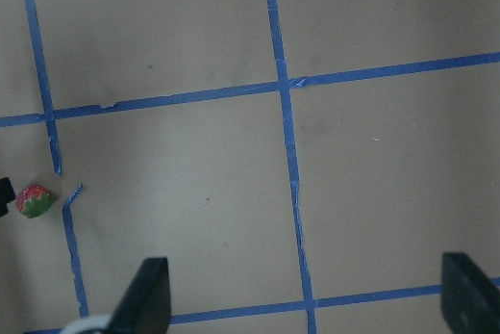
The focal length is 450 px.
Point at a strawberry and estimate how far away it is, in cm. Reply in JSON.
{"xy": [35, 199], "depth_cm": 43.8}
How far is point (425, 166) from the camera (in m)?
0.460
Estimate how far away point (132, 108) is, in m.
0.456
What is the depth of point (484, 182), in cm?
46.2
